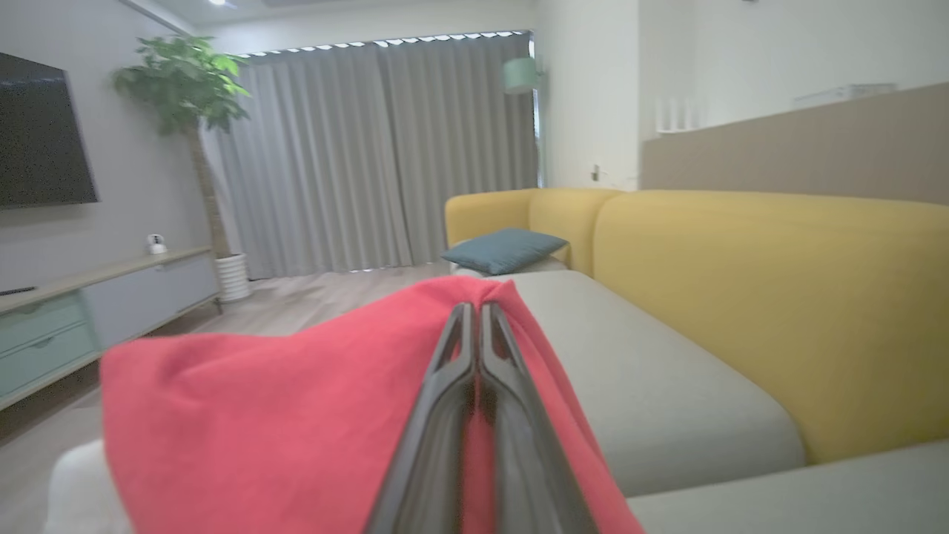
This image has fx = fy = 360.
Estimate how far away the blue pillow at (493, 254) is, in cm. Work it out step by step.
Physical size ≈ 49.9 cm
Endpoints: (460, 265), (555, 236)
Size in the image = √((555 - 460)² + (265 - 236)²) = 99 px
Distance = focal length · physical size / size in the image = 360 · 49.9 / 99 = 181.5 cm
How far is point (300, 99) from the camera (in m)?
3.304
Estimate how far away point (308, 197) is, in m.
3.526
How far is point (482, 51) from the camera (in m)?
3.333
